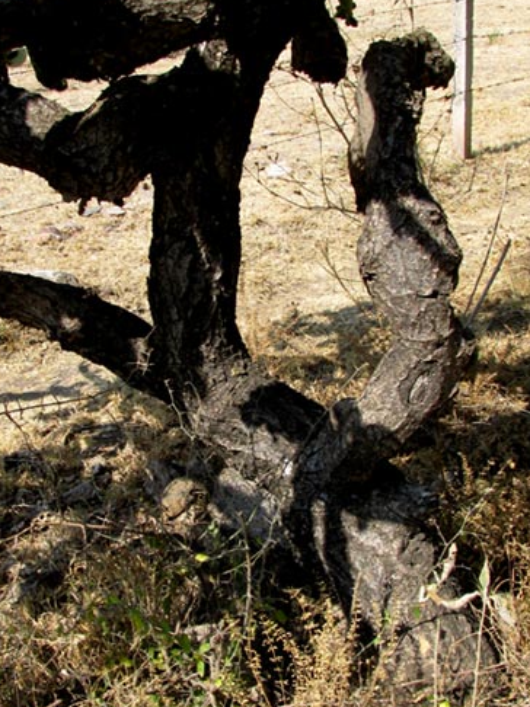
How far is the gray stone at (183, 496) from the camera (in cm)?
317.6
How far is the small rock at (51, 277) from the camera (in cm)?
516.6
